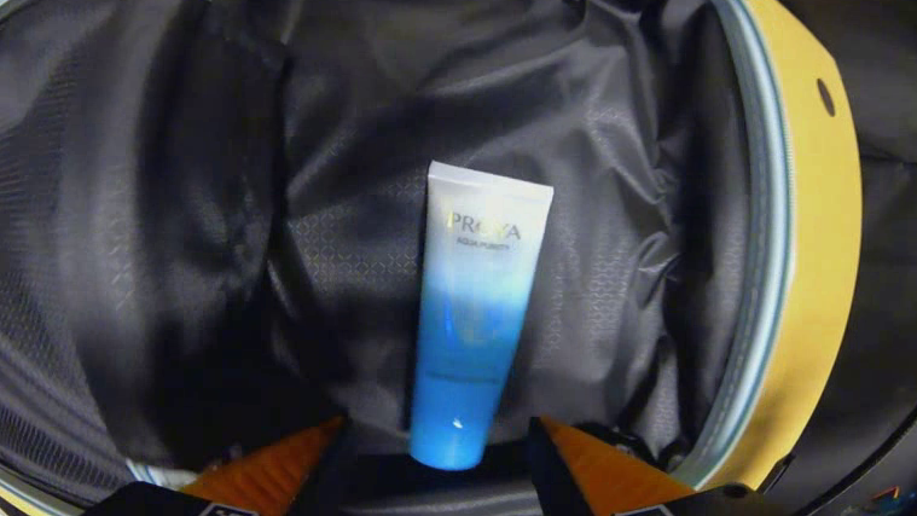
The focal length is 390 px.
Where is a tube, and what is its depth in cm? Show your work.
Position in the image: (472, 336)
Opposite edges: (421, 311), (520, 333)
Apparent size = √((520 − 421)² + (333 − 311)²) = 101 px
Physical size ≈ 3.8 cm
Distance from the camera = focal length × physical size / apparent size = 390 × 3.8 / 101 = 14.7 cm
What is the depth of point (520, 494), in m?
0.141
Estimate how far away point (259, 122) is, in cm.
10.8
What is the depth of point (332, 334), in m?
0.138
